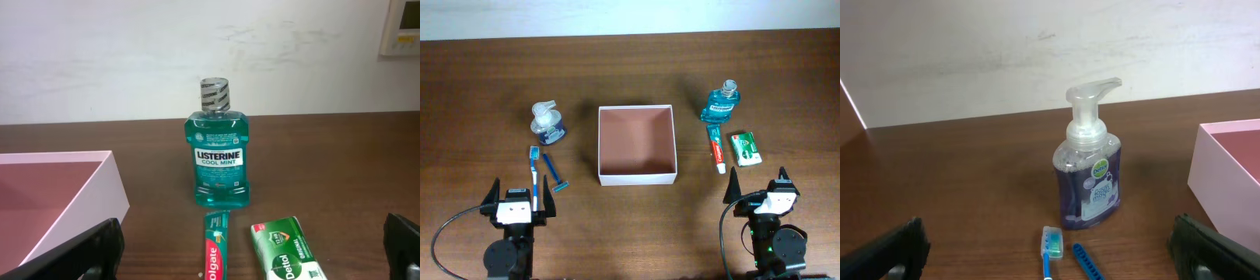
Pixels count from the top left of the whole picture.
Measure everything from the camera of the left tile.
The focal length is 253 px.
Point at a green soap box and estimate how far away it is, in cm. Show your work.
Pixel: (287, 250)
Opposite edges: (260, 262), (307, 246)
Span in the image = √((307 − 260)² + (262 − 246)²) = 50 px
Real span ≈ 5.1 cm
Depth = focal length × real span ÷ span in the image = 253 × 5.1 ÷ 50 = 25.8 cm
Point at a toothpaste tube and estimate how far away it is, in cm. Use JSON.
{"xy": [214, 248], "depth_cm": 27.1}
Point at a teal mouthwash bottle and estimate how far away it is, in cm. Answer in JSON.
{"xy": [217, 155], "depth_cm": 30.2}
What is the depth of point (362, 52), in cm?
57.3
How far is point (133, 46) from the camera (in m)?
0.544
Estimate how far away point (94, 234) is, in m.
0.078
